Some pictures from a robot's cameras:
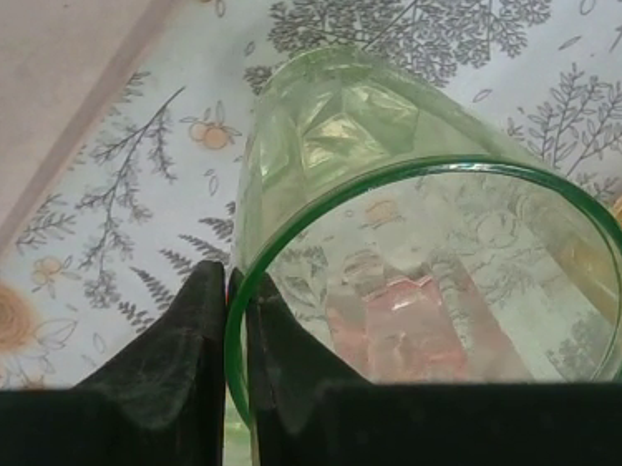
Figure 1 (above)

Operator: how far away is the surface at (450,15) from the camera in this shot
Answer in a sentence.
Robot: It's roughly 25.1cm from the lens.
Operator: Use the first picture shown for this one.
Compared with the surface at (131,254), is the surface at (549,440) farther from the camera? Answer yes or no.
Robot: no
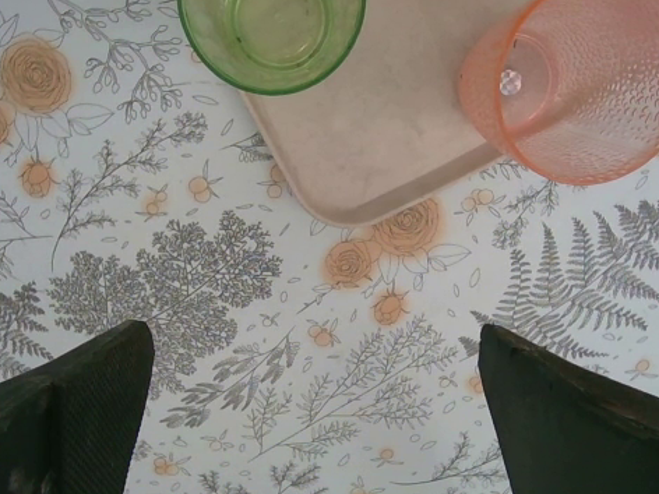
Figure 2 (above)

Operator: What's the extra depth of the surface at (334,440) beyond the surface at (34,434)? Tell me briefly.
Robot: 28.1cm behind.
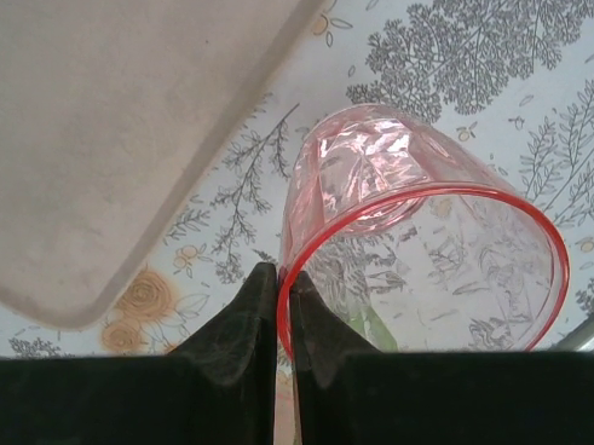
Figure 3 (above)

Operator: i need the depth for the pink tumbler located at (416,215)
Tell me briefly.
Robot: 23.5cm from the camera.
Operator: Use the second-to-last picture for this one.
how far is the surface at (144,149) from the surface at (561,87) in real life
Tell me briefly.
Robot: Looks like 22.9cm.
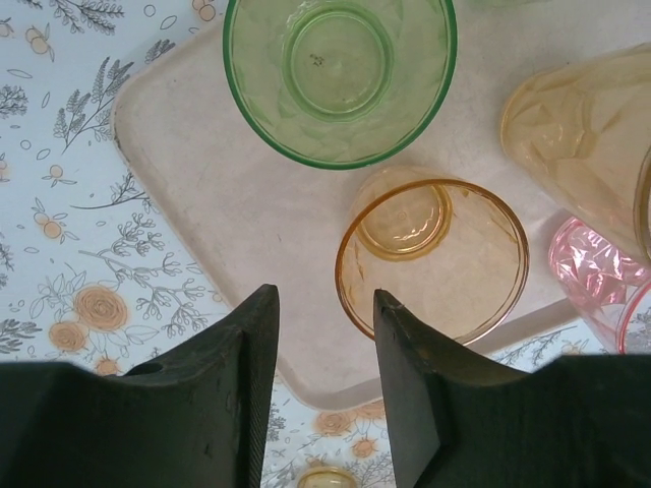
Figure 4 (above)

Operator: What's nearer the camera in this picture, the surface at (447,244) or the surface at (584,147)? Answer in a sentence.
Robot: Pretty sure it's the surface at (584,147).
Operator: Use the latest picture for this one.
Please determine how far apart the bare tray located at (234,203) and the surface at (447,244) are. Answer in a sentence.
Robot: It comes to 14.2cm.
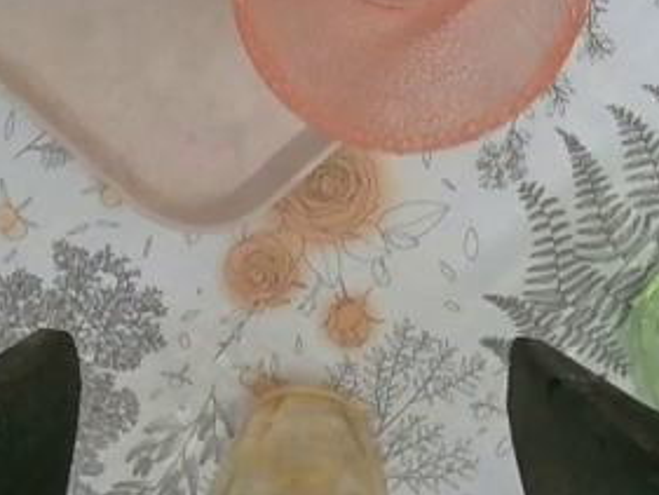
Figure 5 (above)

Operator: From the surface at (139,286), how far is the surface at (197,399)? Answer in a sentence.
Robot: It comes to 5.5cm.
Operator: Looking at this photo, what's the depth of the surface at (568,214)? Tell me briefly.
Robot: Somewhere near 32.8cm.
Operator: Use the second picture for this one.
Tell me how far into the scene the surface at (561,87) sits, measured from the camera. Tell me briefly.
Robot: 29.5cm from the camera.
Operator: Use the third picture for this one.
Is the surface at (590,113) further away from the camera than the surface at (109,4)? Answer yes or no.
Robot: yes
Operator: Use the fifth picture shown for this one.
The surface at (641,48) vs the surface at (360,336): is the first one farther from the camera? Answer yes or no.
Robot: no
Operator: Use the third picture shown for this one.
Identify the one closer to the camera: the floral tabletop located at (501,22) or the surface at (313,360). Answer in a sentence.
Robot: That would be the surface at (313,360).
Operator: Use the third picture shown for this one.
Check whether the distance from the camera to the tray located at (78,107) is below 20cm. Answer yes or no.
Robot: no
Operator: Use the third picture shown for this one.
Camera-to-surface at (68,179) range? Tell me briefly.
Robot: Approximately 26.3cm.
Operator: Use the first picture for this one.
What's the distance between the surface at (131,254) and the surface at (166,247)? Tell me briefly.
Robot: Straight line: 1.7cm.
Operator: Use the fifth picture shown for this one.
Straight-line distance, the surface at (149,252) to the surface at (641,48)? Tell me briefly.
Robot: Straight line: 18.7cm.
